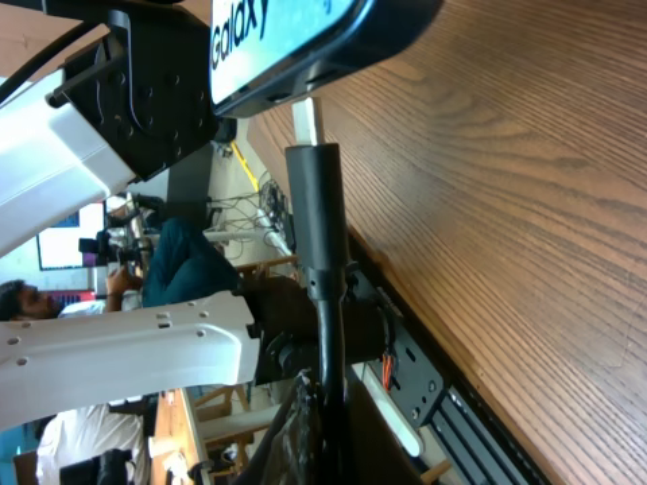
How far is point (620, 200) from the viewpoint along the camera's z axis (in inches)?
10.27

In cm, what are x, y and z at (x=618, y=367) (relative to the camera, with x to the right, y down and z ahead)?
(18.5, 7.8, 26.5)

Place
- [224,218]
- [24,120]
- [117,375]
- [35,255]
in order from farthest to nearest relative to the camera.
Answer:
[224,218] → [35,255] → [117,375] → [24,120]

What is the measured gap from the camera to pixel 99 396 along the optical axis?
1.020ft

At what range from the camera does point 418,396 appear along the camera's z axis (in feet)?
1.313

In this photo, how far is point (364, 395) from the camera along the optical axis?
8.2 cm

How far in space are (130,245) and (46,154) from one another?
9.170 feet

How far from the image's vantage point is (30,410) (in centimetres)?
29.0

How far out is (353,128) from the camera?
0.526 metres

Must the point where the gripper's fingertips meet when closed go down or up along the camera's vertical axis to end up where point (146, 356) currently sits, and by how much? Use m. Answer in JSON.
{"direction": "down", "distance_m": 0.046}

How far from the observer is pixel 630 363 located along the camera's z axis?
25.9cm

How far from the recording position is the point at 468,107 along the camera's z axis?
0.366m

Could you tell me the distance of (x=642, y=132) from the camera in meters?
0.248

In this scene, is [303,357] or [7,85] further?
[303,357]

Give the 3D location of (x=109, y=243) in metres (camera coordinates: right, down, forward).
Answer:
(-1.354, 0.004, 2.827)

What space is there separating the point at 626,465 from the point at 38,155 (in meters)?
0.374

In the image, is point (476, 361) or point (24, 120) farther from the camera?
point (476, 361)

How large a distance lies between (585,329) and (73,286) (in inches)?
133.09

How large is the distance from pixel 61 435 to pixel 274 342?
2.192 meters

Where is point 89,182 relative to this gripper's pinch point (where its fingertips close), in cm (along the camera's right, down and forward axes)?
(-12.2, -6.5, 13.0)

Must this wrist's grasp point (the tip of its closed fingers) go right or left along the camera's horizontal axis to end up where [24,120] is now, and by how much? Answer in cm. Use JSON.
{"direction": "left", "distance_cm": 14.0}

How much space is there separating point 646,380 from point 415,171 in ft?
0.837

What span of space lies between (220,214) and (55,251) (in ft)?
4.615

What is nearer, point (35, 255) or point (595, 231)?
point (595, 231)

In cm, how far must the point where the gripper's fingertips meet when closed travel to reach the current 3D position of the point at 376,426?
2.6

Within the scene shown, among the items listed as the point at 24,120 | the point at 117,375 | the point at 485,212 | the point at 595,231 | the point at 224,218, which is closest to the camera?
the point at 24,120

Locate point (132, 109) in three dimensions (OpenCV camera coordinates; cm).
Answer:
(-9.0, -6.3, 21.0)
